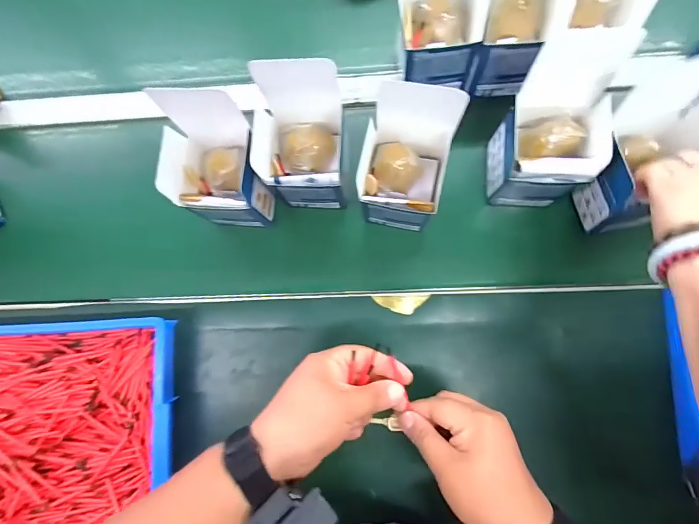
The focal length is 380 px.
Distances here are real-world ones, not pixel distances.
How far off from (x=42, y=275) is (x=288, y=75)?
51.2 cm

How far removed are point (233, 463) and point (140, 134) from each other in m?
0.52

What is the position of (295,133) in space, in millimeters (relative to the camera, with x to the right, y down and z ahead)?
(-61, -145, 428)

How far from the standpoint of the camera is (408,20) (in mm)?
434

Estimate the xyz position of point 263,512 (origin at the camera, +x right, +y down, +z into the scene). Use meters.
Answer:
(-0.060, 0.175, 0.266)

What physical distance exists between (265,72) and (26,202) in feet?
1.43

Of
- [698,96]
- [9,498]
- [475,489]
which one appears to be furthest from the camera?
[9,498]

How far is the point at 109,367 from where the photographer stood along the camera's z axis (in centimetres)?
46.5

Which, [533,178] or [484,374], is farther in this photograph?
[484,374]

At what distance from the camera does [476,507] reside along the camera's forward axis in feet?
0.97

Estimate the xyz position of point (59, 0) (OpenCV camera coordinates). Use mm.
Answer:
(-561, -506, 735)

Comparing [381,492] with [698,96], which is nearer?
[698,96]

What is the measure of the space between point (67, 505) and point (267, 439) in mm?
356

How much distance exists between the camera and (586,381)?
1.577 feet

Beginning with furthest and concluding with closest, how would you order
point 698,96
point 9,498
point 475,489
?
point 9,498 > point 698,96 > point 475,489

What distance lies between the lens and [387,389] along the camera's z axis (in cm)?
32.9

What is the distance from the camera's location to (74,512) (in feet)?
1.47

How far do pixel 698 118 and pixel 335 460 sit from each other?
521 mm

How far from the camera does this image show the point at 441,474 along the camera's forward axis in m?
0.31

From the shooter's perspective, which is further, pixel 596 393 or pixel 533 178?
pixel 596 393

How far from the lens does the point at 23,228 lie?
0.55 m

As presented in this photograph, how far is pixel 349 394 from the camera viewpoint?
0.32 m

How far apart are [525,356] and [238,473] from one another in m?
0.37
